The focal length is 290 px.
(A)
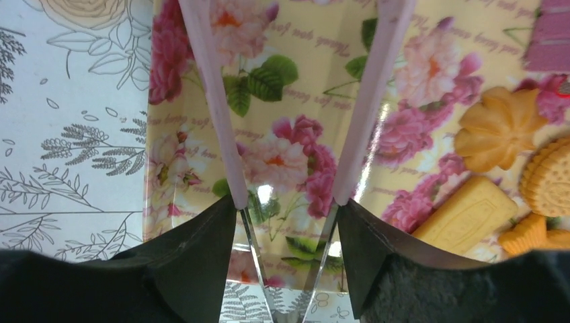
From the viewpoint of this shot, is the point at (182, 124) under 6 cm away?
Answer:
No.
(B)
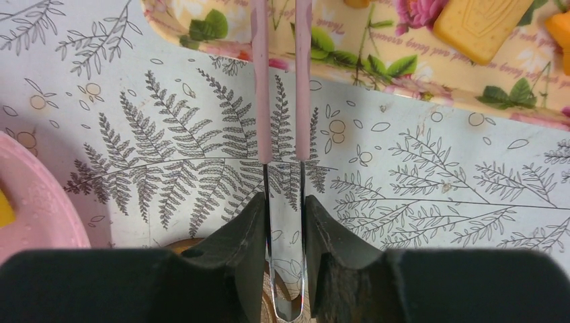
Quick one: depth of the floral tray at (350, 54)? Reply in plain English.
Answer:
The floral tray at (350, 54) appears at a camera distance of 15.4 cm.
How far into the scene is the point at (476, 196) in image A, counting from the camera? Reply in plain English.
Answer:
The camera sees the point at (476, 196) in image A at a depth of 15.2 cm.
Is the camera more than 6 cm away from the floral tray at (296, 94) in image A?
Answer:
Yes.
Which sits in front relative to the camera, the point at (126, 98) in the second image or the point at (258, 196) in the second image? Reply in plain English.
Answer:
Depth-wise, of the point at (126, 98) in the second image and the point at (258, 196) in the second image, the nearer is the point at (258, 196) in the second image.
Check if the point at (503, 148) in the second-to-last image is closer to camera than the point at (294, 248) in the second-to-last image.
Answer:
Yes.
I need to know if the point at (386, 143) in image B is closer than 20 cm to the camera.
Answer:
Yes.
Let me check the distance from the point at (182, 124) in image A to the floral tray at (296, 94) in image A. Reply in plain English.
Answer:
Measured in 3D, the distance from the point at (182, 124) in image A to the floral tray at (296, 94) in image A is 5.4 cm.
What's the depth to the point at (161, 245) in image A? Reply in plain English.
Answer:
The estimated depth of the point at (161, 245) in image A from the camera is 8.2 cm.
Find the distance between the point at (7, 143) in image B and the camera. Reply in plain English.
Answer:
The point at (7, 143) in image B is at a depth of 14.9 cm.
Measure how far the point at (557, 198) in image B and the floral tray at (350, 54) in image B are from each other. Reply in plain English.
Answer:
The distance from the point at (557, 198) in image B to the floral tray at (350, 54) in image B is 15.0 cm.
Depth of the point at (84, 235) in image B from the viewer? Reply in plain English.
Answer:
The z-distance from the camera to the point at (84, 235) in image B is 15.8 cm.
